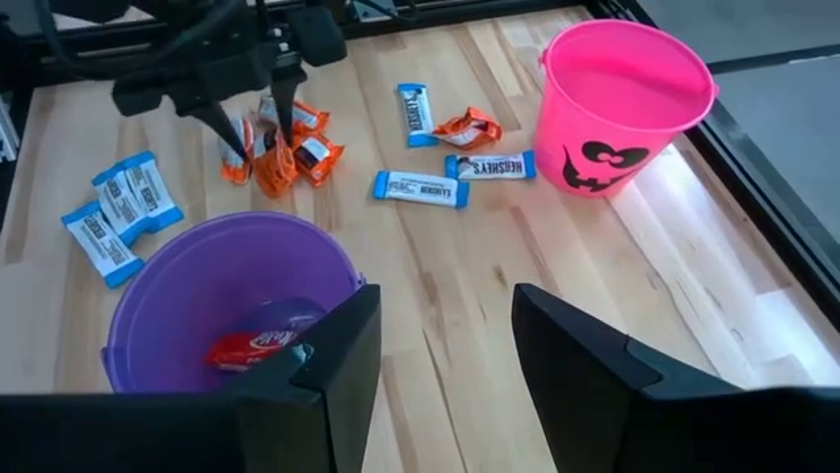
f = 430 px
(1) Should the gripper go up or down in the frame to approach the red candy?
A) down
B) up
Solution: A)
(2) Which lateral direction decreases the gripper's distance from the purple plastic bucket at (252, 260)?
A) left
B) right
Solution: A)
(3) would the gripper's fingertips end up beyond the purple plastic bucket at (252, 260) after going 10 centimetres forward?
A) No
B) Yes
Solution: A)
